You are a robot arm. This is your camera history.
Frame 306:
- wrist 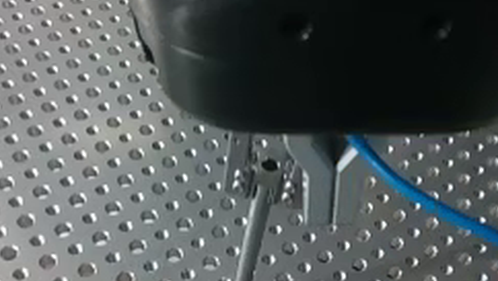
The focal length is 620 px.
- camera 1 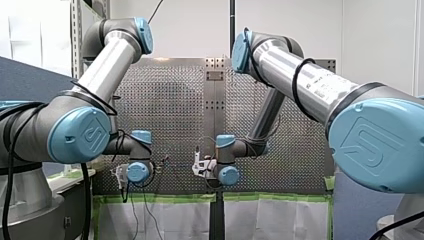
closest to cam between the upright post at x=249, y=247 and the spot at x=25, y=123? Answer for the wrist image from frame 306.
The upright post at x=249, y=247
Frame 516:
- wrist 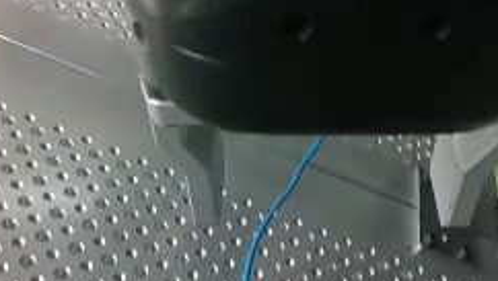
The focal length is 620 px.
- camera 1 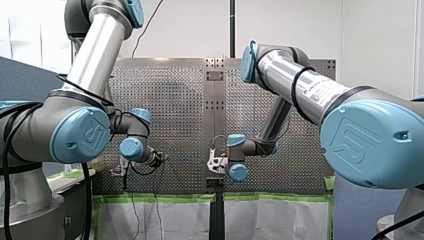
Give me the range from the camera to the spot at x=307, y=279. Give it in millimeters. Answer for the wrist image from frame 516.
Roughly 416 millimetres
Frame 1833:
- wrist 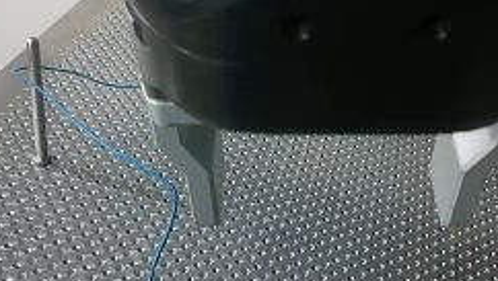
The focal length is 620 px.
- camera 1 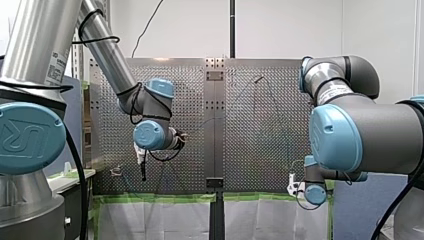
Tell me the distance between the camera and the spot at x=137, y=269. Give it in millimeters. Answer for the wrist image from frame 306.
Roughly 328 millimetres
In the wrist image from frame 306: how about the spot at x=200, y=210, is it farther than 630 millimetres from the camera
No
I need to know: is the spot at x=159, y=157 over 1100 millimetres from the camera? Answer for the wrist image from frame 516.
No
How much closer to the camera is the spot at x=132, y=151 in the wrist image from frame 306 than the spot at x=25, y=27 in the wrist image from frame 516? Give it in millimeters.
133 millimetres
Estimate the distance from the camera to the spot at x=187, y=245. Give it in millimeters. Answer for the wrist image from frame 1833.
Roughly 662 millimetres
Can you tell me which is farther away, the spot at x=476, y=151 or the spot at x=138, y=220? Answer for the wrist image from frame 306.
The spot at x=476, y=151
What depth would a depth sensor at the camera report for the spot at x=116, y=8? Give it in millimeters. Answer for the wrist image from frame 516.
Roughly 575 millimetres
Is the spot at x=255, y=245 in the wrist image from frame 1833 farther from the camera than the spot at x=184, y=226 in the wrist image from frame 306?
Yes
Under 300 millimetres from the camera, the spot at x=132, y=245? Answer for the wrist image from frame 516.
No
